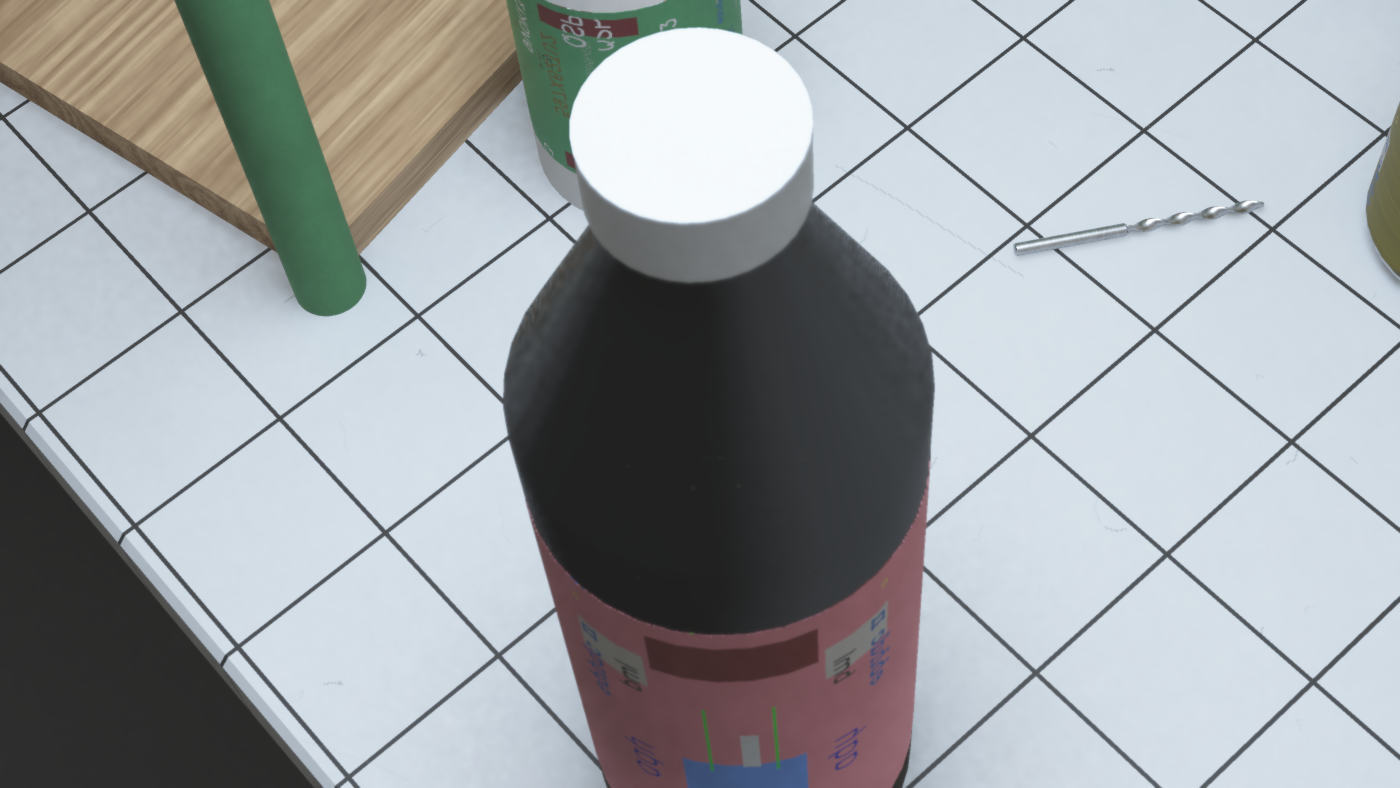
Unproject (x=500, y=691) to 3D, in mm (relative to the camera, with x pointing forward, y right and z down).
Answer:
(449, -42, 62)

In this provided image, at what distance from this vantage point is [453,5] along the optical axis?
529mm

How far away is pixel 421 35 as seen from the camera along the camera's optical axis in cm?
52.5

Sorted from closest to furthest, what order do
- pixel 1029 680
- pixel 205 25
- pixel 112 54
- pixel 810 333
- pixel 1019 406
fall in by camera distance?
pixel 810 333 → pixel 205 25 → pixel 1029 680 → pixel 1019 406 → pixel 112 54

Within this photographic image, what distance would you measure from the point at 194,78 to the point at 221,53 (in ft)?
0.361

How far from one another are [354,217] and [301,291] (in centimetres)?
2.2

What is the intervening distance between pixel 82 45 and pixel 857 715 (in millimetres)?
282

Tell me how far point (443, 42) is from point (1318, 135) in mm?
211

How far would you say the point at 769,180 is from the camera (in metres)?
0.259

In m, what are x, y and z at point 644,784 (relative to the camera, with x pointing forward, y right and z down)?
(0.390, -0.010, 0.071)

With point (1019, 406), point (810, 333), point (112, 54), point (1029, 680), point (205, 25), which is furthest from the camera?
point (112, 54)

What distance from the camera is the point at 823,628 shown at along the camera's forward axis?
12.79 inches

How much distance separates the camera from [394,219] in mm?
512

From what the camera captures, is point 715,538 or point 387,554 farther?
point 387,554

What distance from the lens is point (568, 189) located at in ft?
1.661

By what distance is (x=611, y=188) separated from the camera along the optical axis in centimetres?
26.0

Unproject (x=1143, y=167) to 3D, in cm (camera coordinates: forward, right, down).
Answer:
(50.7, 10.5, -5.4)

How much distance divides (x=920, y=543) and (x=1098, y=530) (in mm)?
128

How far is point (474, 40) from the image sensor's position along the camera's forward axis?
0.523m

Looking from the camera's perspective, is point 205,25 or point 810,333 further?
point 205,25

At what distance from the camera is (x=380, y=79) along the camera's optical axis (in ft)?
1.702

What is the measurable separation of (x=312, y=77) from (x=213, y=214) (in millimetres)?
41
